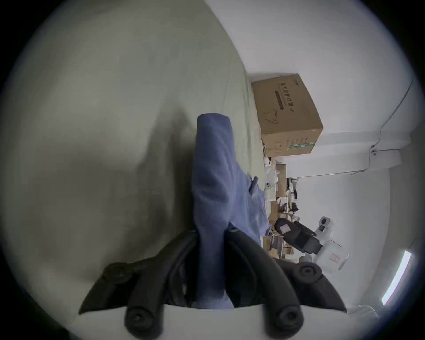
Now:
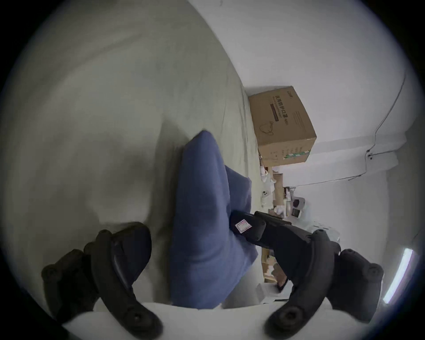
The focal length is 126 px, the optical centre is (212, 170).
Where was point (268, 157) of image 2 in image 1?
[271, 147]
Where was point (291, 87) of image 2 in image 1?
[297, 75]
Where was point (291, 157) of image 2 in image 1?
[295, 147]
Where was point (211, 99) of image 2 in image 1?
[209, 80]
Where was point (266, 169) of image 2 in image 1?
[270, 159]
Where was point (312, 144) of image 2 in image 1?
[318, 135]
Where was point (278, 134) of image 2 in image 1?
[283, 123]
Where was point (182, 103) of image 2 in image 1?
[169, 81]
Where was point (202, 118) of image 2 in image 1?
[196, 100]
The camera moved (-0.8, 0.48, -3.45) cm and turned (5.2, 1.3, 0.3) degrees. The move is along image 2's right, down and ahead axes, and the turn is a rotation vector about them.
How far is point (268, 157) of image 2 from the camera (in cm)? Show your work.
Same point in image 1: (271, 147)
Lens distortion: too large to triangulate
Depth by eye ≈ 109.2 cm
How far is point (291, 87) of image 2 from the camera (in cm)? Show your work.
Same point in image 1: (297, 75)
Lens distortion: too large to triangulate
Depth by eye ≈ 88.7 cm
